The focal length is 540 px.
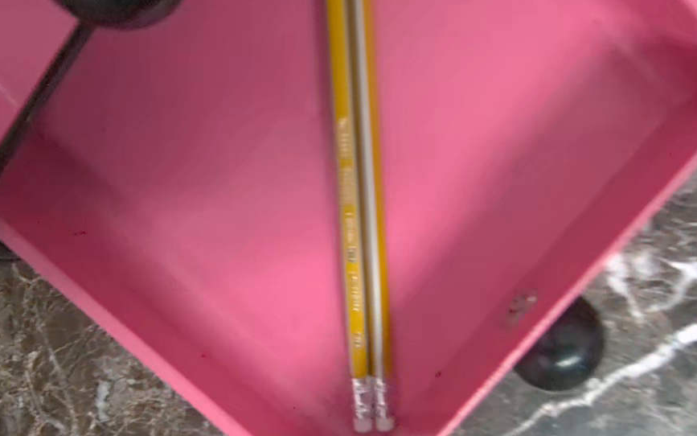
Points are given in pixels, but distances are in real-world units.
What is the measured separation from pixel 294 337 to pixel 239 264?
0.031 meters

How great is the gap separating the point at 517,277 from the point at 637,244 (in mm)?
43

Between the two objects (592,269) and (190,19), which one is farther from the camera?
(190,19)

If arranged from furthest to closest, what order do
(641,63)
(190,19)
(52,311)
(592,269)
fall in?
(52,311) → (190,19) → (641,63) → (592,269)

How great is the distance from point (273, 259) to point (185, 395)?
5.2cm

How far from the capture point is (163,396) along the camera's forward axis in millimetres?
212

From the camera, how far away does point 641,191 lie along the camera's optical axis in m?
0.143

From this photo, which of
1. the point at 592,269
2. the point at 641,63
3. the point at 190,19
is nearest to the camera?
the point at 592,269

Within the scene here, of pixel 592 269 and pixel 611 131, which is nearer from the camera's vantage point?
pixel 592 269

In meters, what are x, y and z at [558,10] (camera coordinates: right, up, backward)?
(0.066, 0.059, -0.174)

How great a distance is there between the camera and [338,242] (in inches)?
7.38

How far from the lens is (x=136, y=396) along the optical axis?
214 millimetres

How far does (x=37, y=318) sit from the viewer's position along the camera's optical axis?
22.0 cm

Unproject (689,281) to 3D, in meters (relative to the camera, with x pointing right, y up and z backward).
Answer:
(0.117, -0.021, -0.175)

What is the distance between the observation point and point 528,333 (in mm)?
139

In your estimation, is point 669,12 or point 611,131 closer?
point 669,12

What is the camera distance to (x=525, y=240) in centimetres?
17.8

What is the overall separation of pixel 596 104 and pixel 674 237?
51 millimetres

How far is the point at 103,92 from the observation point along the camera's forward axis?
19.6 centimetres

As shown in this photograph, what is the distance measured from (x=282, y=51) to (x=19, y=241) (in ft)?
0.316

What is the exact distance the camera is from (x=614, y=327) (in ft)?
0.590

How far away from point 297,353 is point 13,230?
0.093 m

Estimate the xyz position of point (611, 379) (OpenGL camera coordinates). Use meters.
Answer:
(0.094, -0.054, -0.180)
